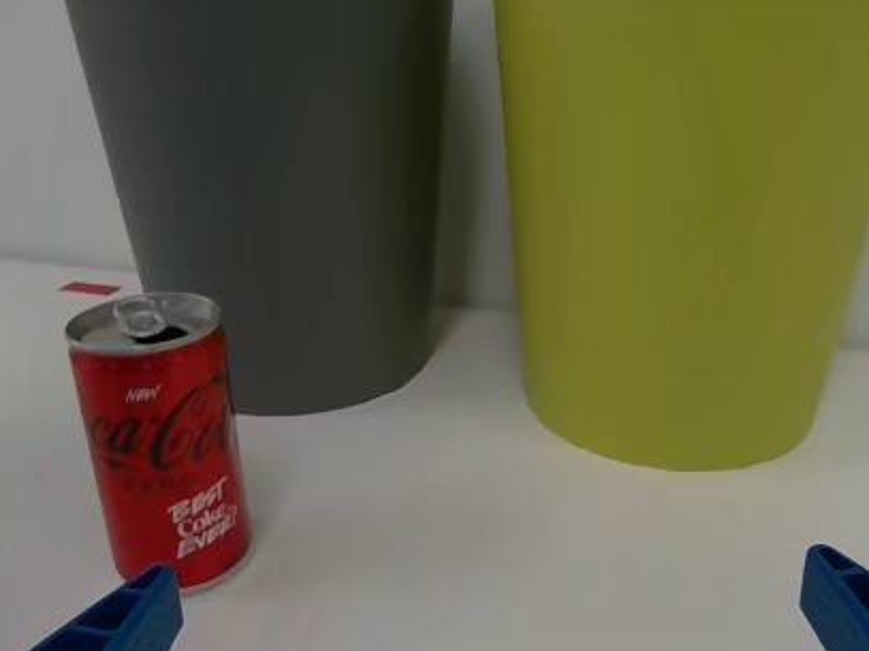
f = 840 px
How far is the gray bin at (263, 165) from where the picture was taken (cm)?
38.1
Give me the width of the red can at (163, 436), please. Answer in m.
0.049
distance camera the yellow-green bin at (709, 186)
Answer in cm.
33.2
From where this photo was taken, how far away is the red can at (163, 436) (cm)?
28.5
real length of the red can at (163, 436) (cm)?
11.2
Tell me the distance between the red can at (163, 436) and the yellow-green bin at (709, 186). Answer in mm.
225
